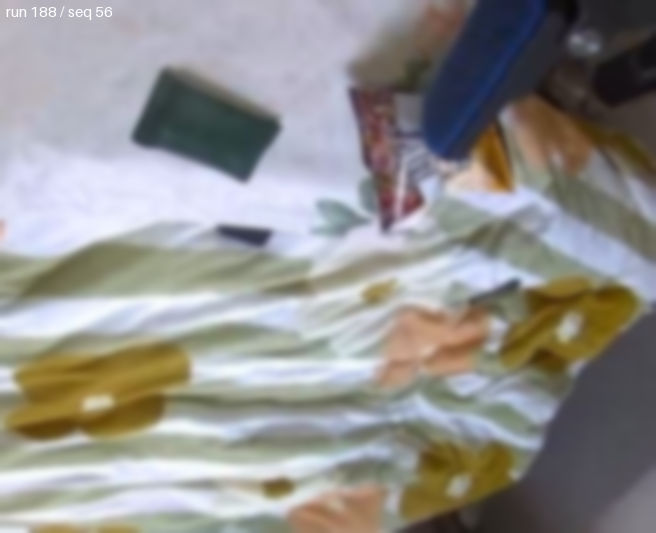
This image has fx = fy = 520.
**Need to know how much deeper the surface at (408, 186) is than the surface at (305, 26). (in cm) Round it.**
6 centimetres

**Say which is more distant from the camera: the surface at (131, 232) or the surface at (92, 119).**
The surface at (131, 232)

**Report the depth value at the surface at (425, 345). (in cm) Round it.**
96 centimetres

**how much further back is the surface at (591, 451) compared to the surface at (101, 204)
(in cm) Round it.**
79 centimetres

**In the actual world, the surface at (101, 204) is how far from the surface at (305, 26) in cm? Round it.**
19 centimetres

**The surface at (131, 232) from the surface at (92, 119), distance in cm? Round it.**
27 centimetres

